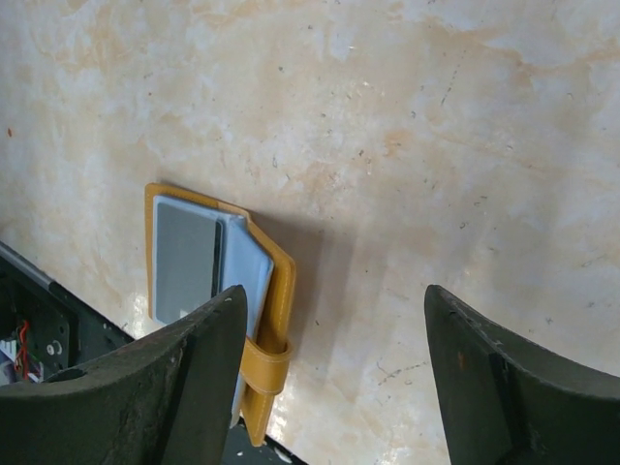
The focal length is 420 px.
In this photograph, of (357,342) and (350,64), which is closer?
(350,64)

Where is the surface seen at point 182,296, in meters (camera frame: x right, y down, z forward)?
(-0.084, 0.043, 0.286)

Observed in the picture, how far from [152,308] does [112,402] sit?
0.26 metres

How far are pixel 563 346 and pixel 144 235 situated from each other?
258mm

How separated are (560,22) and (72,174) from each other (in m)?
0.35

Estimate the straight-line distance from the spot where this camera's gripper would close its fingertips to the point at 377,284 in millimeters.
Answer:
72

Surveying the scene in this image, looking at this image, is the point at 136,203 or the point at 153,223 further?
the point at 136,203

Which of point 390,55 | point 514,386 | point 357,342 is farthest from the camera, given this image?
point 357,342

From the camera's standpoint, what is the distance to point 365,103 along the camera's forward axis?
0.659 ft

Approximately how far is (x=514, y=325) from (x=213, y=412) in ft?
0.45

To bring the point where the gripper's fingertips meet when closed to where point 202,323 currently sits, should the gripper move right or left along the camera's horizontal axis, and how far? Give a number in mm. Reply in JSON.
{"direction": "left", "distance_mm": 36}

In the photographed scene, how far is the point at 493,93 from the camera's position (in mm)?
168

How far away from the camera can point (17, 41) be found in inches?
14.03

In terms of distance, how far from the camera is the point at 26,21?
344 mm

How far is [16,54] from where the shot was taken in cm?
36.1

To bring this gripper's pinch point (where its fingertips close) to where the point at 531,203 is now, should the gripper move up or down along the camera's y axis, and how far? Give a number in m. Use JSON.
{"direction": "up", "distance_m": 0.033}

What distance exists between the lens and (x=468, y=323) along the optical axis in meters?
0.10

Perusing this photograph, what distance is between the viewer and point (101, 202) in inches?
13.22

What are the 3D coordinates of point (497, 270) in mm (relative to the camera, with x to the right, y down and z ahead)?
(84, 17, 180)

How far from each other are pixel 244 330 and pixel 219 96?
6.25 inches

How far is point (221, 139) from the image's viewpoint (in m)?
0.26

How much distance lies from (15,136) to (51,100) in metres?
0.07

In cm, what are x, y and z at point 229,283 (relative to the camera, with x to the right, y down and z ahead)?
(-4.6, 3.0, 24.9)

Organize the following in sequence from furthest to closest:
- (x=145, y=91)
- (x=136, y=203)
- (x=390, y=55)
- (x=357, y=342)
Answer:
(x=136, y=203) → (x=145, y=91) → (x=357, y=342) → (x=390, y=55)

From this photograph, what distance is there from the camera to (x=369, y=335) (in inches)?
8.80

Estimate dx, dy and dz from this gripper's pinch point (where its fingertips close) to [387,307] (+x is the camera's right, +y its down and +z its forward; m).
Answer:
(0.031, 0.017, 0.066)

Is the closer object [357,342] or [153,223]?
[357,342]
